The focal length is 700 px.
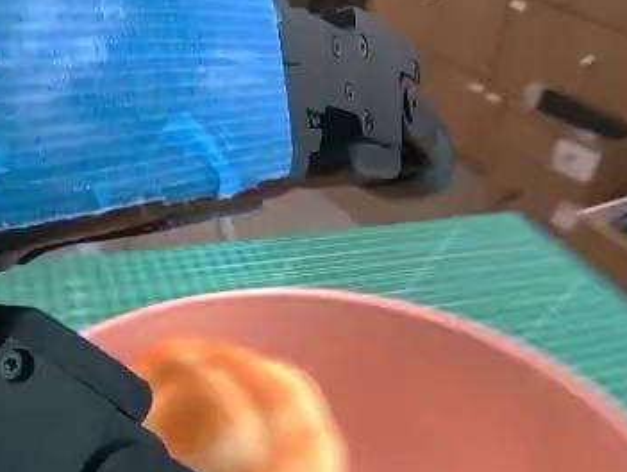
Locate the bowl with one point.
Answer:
(593,413)

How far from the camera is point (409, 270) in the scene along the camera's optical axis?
0.458 metres

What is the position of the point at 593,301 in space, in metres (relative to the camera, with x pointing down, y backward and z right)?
(0.043, -0.453, 0.180)

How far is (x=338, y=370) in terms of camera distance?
0.250 metres

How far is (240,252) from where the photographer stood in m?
0.451

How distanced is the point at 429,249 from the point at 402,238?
0.81 inches

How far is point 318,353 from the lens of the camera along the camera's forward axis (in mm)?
249

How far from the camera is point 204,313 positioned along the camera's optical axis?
233 mm

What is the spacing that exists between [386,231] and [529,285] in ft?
0.341

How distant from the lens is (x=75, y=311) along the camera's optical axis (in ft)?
1.234

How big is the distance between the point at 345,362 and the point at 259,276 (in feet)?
0.613

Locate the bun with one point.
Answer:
(249, 413)

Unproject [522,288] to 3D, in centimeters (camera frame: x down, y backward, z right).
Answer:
(3.5, -45.6, 13.5)

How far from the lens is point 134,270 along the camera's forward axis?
0.418 m

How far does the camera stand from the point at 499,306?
1.419 feet
